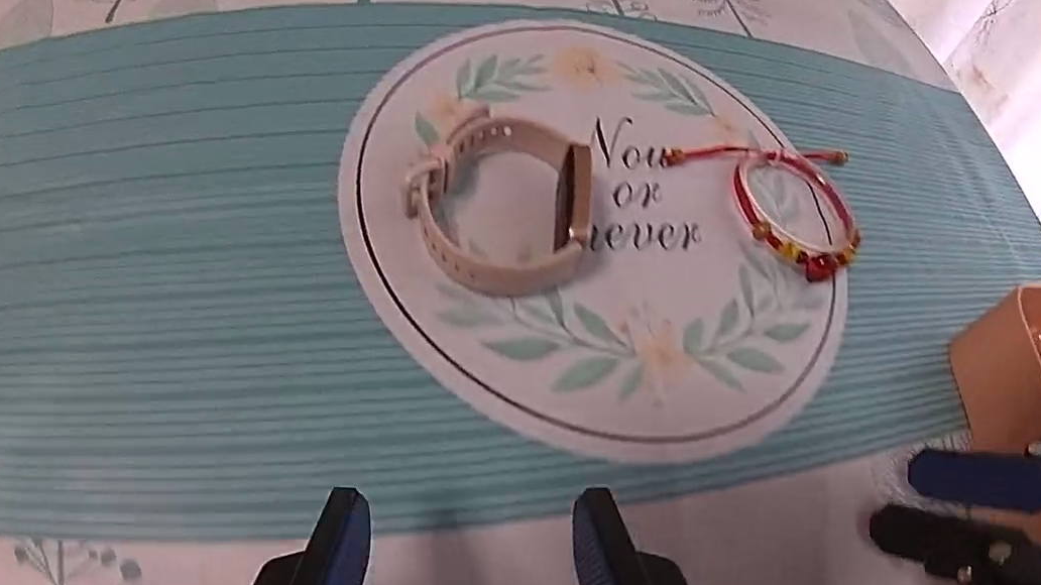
Prompt: How far does the beige watch at pixel (480,135) lie from the point of view of this shot?
(1) 101 cm
(2) 21 cm
(3) 36 cm
(4) 60 cm
Response: (2) 21 cm

Prompt: Jaw opening for the beige watch at pixel (480,135)?
(1) 3 cm
(2) 6 cm
Response: (2) 6 cm

